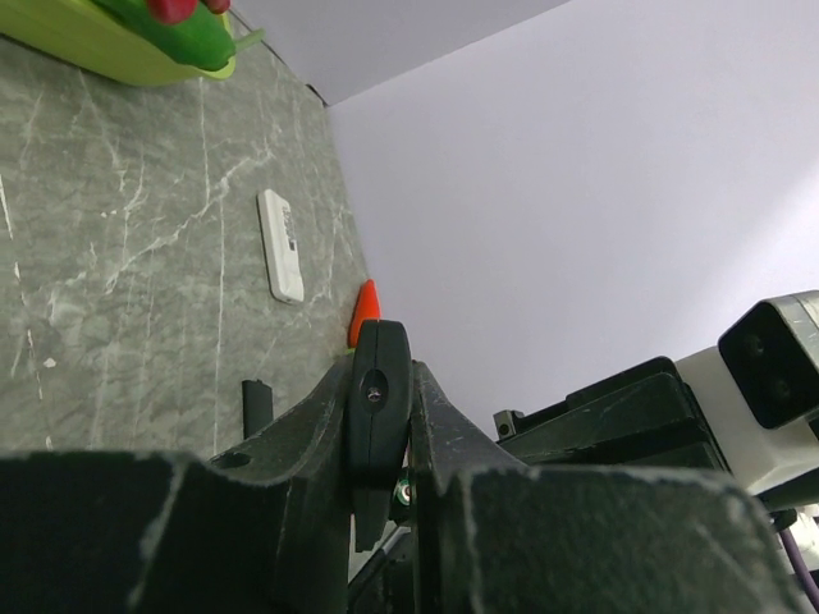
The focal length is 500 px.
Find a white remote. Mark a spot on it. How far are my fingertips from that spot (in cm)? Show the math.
Where the fingertips would meet: pixel (387, 369), depth ≈ 14.9 cm
White remote: pixel (274, 210), depth ≈ 56.8 cm
Ahead = object depth − fingertip depth = 56.8 − 14.9 = 41.9 cm
Right of the fingertips ≈ -14.6 cm
Down from the fingertips ≈ -13.1 cm
Distance = √(ahead² + right² + down²) = √(41.9² + (-14.6)² + (-13.1)²) = 46.3 cm
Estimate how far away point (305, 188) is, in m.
0.712
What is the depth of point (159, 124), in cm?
44.6
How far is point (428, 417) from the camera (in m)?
0.098
